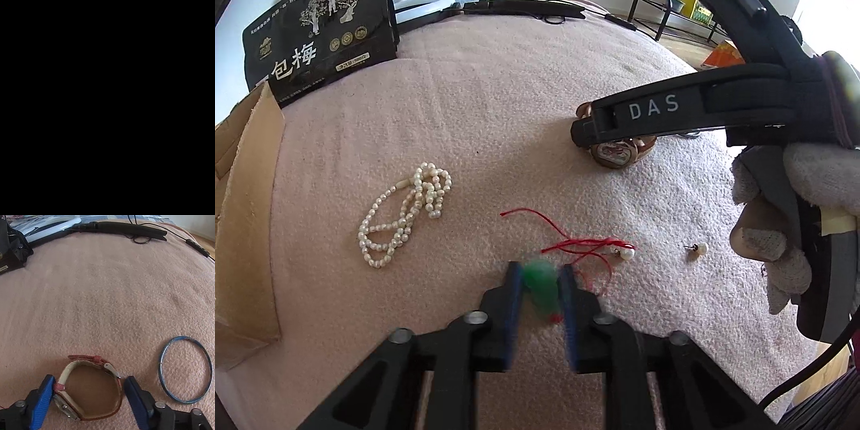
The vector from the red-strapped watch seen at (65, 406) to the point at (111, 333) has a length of 8.3 centimeters.
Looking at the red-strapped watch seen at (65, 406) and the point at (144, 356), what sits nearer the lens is the red-strapped watch seen at (65, 406).
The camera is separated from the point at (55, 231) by 27.0 centimeters.
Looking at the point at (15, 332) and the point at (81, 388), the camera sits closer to the point at (81, 388).
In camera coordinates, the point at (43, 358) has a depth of 12.6 centimeters.
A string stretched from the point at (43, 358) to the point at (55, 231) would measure 31.2 centimeters.
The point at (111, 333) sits 13.9 centimeters from the camera.
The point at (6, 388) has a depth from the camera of 10.7 centimeters.
